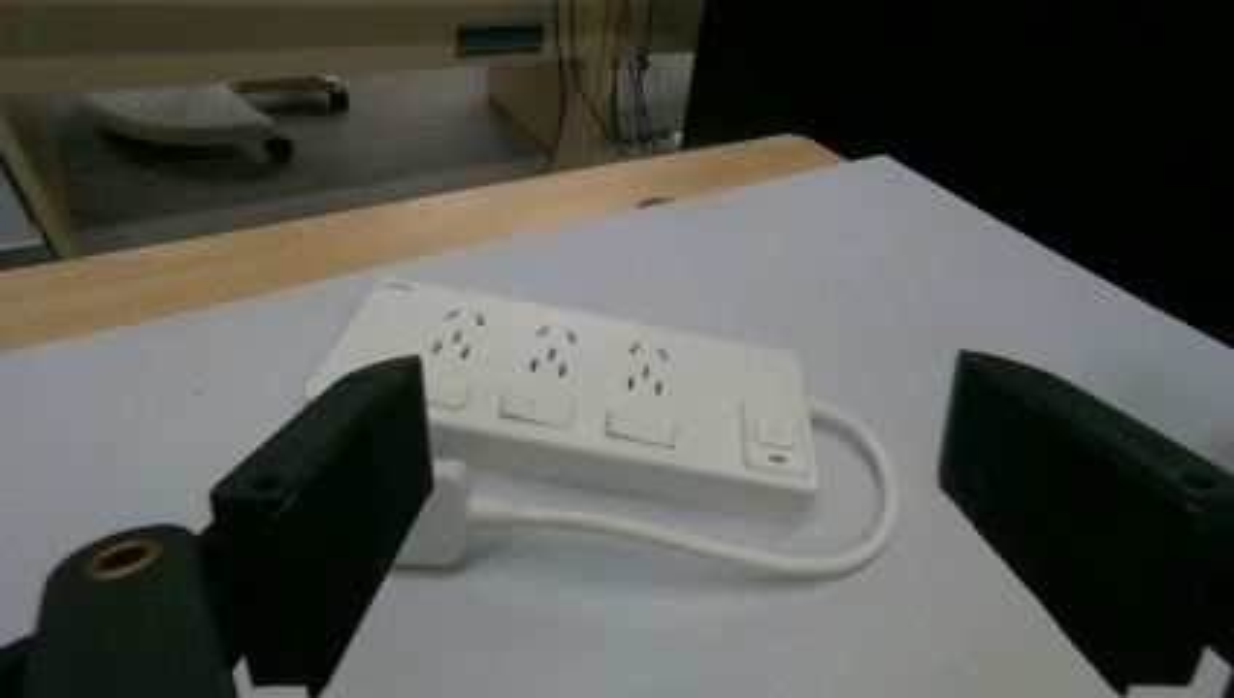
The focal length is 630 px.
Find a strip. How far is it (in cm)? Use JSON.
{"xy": [574, 396], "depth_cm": 27.2}
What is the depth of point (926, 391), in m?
0.351
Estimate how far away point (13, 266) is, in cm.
117.3
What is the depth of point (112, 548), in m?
0.060
